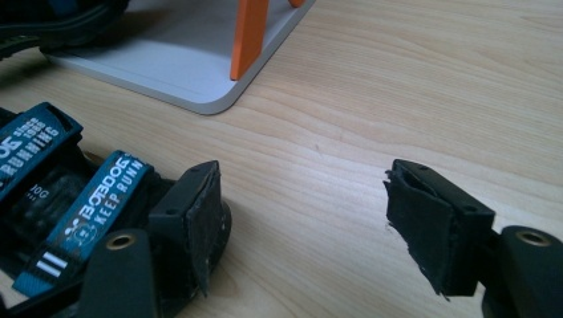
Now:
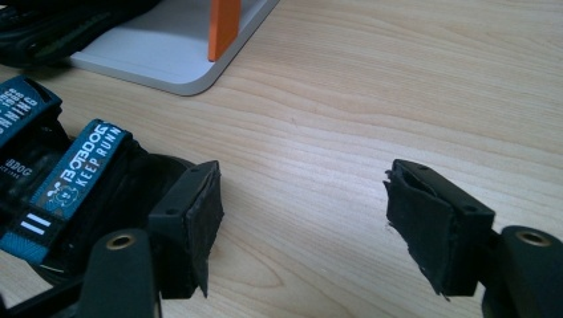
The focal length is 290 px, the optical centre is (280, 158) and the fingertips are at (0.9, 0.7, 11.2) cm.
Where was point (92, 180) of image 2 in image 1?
[111, 218]
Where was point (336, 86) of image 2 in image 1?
[363, 113]
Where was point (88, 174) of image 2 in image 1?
[107, 211]
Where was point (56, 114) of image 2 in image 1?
[76, 141]
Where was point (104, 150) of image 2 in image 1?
[124, 185]
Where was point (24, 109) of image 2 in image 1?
[45, 140]
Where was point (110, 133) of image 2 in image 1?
[132, 167]
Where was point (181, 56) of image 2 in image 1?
[202, 73]
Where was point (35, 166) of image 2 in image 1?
[52, 189]
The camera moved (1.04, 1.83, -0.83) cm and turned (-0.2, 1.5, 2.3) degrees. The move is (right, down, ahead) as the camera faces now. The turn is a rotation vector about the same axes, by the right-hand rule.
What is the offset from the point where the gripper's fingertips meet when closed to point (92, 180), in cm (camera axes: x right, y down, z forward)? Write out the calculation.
Same point in image 1: (111, 218)
Lens distortion: small
Corrected for the turn = (111, 218) rotated by (0.2, -1.5, -2.3) degrees = (103, 225)
Parallax in y = 225 - 180 = 45 px
Pixels from centre = 225 - 158 = 67 px
Depth = (focal length * move down - pixels from centre * move ahead) / parallax = (290 * 1.83 - 67 * (-0.83)) / 45 = (530.7 - (-55.61)) / 45 = 586.31 / 45 = 13.0 cm
Right of the camera ~ -8.6 cm
Down from the camera ~ 1.0 cm
From the fingertips = (right, down, depth) - fingertips = (-8.6, 1.0, 13.0) - (0.9, 0.7, 11.2) = (-9.5, 0.3, 1.8) cm
Would closing now pinch that exact spot? no
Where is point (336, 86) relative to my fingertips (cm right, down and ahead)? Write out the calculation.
Same point in image 1: (363, 113)
Lens distortion: small
Corrected for the turn = (363, 113) rotated by (0.2, -1.5, -2.3) degrees = (353, 109)
Parallax in y = 109 - 86 = 23 px
Pixels from centre = 109 - 158 = -49 px
Depth = (focal length * move down - pixels from centre * move ahead) / parallax = (290 * 1.83 - (-49) * (-0.83)) / 23 = (530.7 - 40.67) / 23 = 490.03 / 23 = 21.3 cm
Right of the camera = (x - centre x) * depth / focal length = (336 - 280) * 21.3 / 290 = 4.1 cm
Down from the camera = (y - centre y) * depth / focal length = (86 - 158) * 21.3 / 290 = -5.3 cm
From the fingertips = (right, down, depth) - fingertips = (4.1, -5.3, 21.3) - (0.9, 0.7, 11.2) = (3.2, -6.0, 10.1) cm
Would closing now pinch that exact spot? no
